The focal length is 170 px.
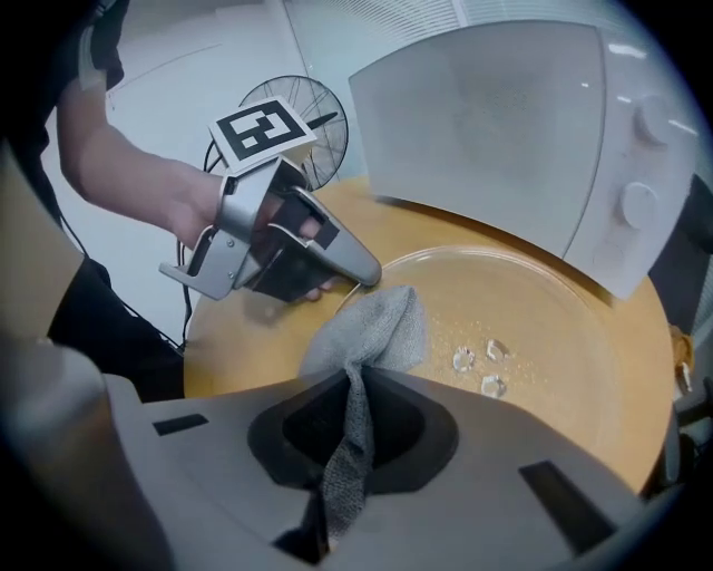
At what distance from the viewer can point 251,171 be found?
0.274 feet

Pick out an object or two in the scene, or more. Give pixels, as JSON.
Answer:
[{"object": "cloth", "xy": [373, 329]}, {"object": "microwave", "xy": [500, 123]}, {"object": "plate", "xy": [557, 323]}]

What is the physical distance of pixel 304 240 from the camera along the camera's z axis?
0.402ft

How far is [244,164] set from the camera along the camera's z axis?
8.0 cm

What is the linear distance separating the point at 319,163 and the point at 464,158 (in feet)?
3.508

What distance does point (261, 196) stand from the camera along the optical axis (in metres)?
0.087

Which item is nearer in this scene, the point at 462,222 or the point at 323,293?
the point at 323,293

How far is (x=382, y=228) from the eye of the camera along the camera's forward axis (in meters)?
0.270

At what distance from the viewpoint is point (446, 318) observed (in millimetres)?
133

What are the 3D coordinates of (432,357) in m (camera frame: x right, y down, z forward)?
(0.058, 0.055, 0.117)

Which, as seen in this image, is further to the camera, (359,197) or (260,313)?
(359,197)

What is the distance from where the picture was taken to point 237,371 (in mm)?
141

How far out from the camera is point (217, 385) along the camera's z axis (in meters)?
0.134

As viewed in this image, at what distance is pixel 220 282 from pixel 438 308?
178 millimetres

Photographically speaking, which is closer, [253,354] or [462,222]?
[253,354]

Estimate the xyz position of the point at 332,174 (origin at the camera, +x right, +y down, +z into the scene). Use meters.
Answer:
(-0.160, -0.705, 0.956)

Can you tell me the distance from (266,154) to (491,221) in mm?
252
